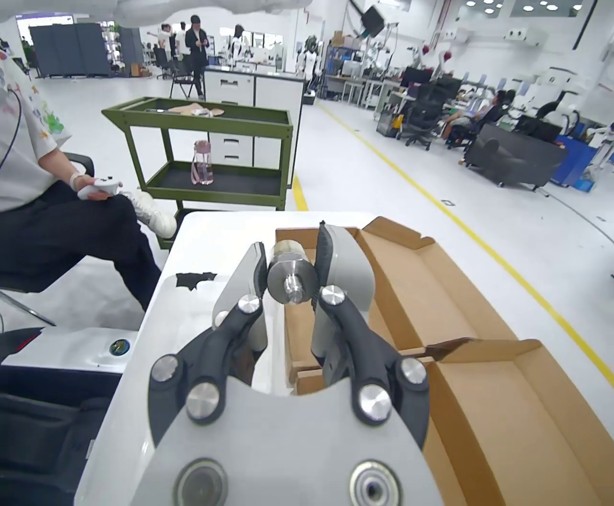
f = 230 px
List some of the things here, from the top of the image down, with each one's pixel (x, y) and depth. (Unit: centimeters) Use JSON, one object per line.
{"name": "black computer monitor", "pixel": [411, 74], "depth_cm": 354.1}
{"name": "black office chair", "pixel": [182, 74], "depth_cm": 390.2}
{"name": "black computer monitor", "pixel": [451, 86], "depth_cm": 318.5}
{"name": "white drawer cabinet", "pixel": [222, 87], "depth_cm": 152.8}
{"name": "black office chair", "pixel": [419, 122], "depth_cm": 342.7}
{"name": "black computer monitor", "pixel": [535, 128], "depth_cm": 228.2}
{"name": "black office chair", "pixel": [460, 135], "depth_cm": 350.5}
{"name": "white drawer cabinet", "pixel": [230, 149], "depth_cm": 187.8}
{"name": "pink water bottle", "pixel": [201, 172], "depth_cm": 116.4}
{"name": "green utility cart", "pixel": [232, 185], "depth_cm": 118.5}
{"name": "white sneaker", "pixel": [139, 211], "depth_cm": 80.5}

